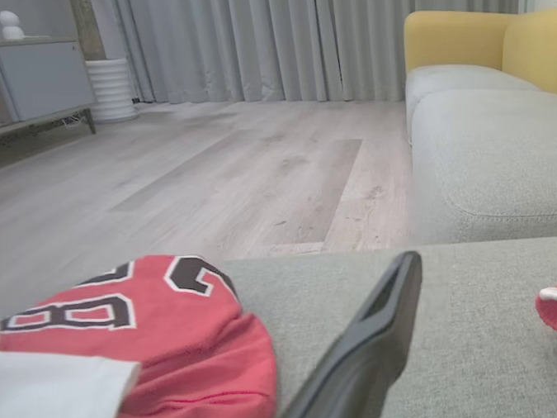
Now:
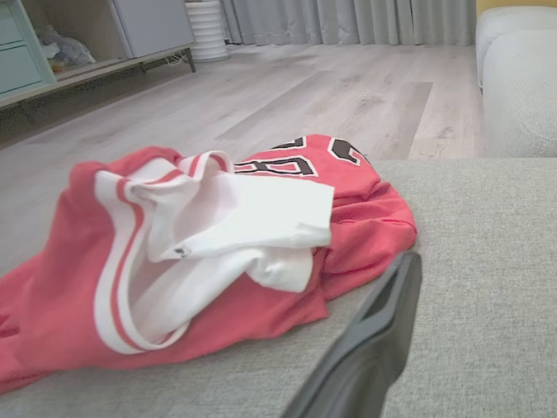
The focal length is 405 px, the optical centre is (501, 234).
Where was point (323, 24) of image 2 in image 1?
[245, 81]
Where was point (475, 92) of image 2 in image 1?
[406, 148]
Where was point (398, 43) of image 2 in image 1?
[327, 99]
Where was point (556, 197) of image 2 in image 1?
[475, 315]
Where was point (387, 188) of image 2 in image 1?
[248, 325]
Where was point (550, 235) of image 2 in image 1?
[464, 384]
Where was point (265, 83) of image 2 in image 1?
[175, 145]
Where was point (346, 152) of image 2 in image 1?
[192, 277]
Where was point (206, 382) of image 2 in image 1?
out of view
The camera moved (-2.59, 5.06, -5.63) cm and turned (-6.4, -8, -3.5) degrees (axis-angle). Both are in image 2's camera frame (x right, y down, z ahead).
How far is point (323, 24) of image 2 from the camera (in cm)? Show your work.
In image 1: (245, 81)
Lens distortion: small
Without the rotation = (245, 81) rotated by (6.4, 8, 3.5) degrees = (318, 27)
Parallax in x = 318 - 323 = -5 px, too small to triangulate
Depth: about 326.0 cm
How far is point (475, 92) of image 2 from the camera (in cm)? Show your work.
In image 1: (406, 148)
Lens distortion: small
Without the rotation = (406, 148) rotated by (6.4, 8, 3.5) degrees = (469, 98)
Parallax in x = 469 - 475 = -6 px, too small to triangulate
Depth: about 207.2 cm
